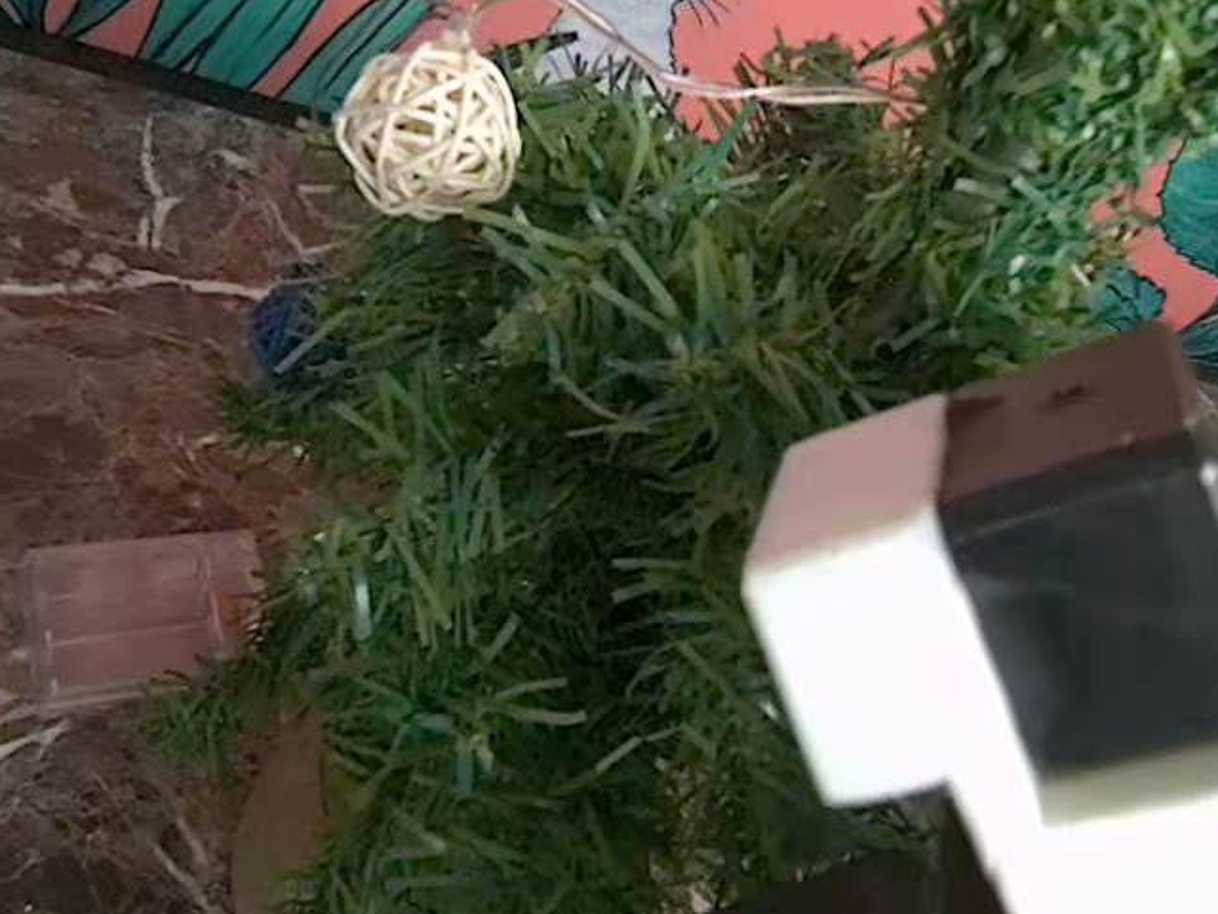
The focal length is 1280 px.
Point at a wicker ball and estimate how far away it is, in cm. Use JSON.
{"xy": [425, 126], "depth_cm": 22.3}
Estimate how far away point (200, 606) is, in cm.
45.8
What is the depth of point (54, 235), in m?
0.52
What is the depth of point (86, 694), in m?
0.42
